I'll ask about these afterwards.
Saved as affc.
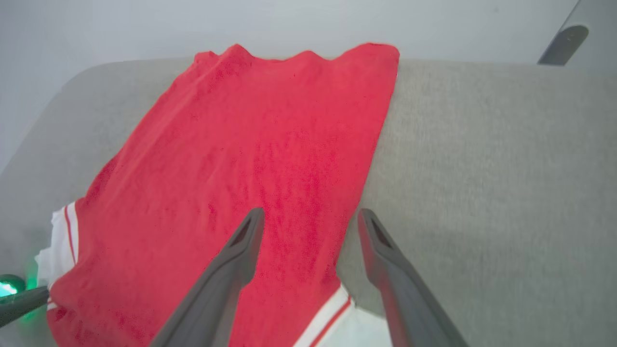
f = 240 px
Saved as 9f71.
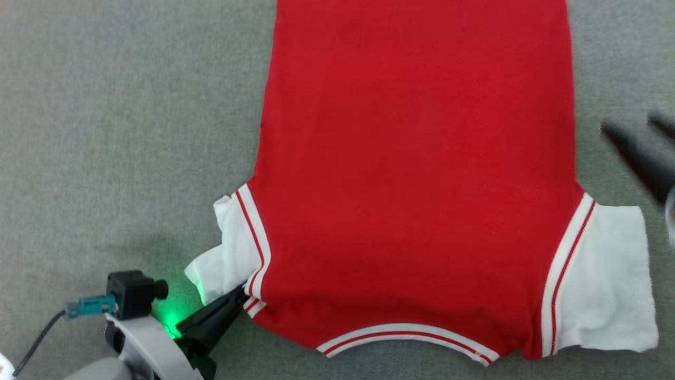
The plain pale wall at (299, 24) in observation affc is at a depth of 44.3 cm.
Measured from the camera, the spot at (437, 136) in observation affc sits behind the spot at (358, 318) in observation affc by 5.6 cm.
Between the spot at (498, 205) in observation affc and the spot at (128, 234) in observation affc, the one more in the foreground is the spot at (498, 205) in observation affc.
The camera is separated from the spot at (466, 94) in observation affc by 26.5 cm.
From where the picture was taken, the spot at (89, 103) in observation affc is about 41.5 cm away.
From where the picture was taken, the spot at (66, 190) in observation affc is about 32.2 cm away.
